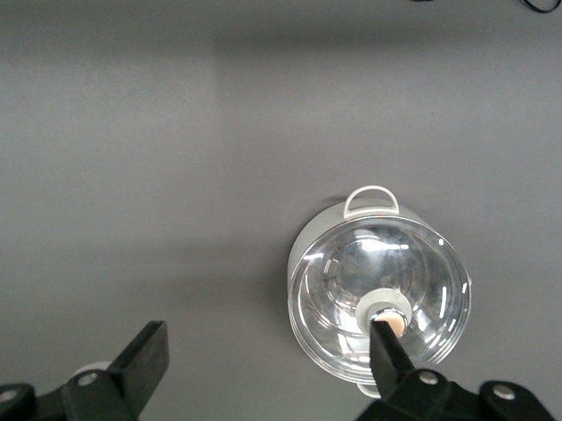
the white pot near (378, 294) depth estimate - 0.42 metres.
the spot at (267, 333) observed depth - 0.61 metres.
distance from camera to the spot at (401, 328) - 0.39 metres.
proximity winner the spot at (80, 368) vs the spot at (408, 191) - The spot at (408, 191).
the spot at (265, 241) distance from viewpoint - 0.58 metres.
